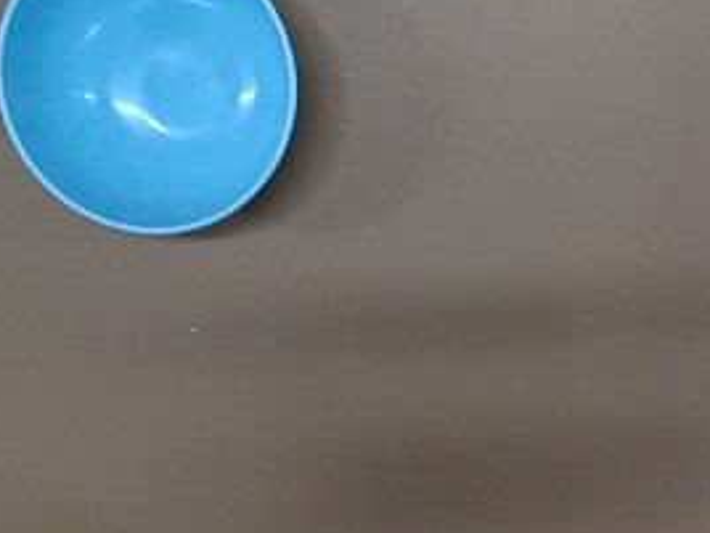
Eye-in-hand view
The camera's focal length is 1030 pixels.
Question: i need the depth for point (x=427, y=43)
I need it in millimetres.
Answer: 507 millimetres.

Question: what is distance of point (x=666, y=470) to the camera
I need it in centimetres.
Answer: 52.3 centimetres.

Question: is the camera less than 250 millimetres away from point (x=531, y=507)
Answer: No.

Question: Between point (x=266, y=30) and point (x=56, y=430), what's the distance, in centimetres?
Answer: 24.5 centimetres.

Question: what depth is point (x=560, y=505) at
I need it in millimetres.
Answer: 535 millimetres.

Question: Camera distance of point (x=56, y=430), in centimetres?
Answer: 57.3 centimetres.

